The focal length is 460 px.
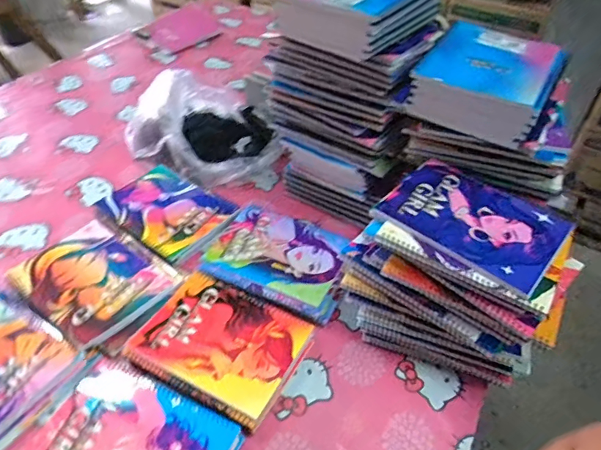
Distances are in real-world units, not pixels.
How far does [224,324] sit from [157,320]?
0.300 feet

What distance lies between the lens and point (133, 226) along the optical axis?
0.742m

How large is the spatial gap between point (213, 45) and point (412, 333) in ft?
3.669

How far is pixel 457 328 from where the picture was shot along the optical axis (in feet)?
1.757

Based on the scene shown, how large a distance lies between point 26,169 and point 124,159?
0.183 meters

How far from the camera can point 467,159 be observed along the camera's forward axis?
632 millimetres

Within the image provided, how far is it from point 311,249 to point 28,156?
619 mm

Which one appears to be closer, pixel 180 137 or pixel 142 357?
pixel 142 357

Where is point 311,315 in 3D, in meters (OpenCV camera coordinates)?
(0.016, 0.126, 0.640)

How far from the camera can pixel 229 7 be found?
1.539m

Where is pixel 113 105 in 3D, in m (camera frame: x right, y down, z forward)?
(-0.435, -0.280, 1.088)

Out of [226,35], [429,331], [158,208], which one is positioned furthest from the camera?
[226,35]

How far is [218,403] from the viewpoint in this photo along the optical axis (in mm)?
540

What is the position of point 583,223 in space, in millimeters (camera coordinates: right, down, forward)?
(1238, -6, 2000)

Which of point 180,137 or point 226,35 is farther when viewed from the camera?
point 226,35

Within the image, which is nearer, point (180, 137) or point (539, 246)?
point (539, 246)

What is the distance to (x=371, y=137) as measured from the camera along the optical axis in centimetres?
70.5

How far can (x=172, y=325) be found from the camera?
61.5 cm

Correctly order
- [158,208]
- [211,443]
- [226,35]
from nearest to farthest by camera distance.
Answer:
[211,443]
[158,208]
[226,35]

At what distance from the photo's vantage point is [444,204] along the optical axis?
0.575 m

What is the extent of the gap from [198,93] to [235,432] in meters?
0.675

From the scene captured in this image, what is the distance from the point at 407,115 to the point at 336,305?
11.37 inches

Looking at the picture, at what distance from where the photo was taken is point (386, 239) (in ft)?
1.767
